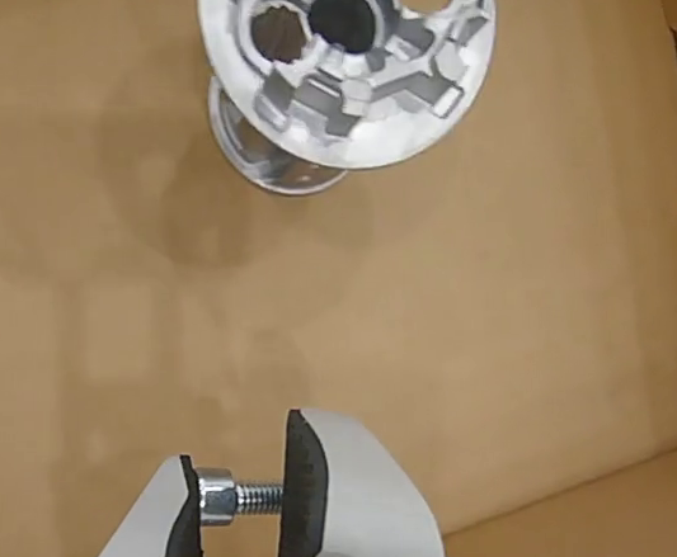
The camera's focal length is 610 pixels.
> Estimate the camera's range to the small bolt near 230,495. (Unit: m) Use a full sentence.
From where the picture was taken, the small bolt near 230,495 is about 0.107 metres away.
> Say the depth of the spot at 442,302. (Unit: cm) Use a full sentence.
The spot at 442,302 is at a depth of 18.5 centimetres.
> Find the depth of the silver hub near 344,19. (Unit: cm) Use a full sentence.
The camera sees the silver hub near 344,19 at a depth of 12.6 centimetres.
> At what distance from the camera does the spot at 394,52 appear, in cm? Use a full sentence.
Measured from the camera, the spot at 394,52 is 12.5 centimetres away.
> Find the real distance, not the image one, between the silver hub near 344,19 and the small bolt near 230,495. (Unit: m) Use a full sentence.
The actual distance between the silver hub near 344,19 and the small bolt near 230,495 is close to 0.091 metres.
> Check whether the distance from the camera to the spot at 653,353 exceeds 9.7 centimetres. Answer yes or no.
Yes
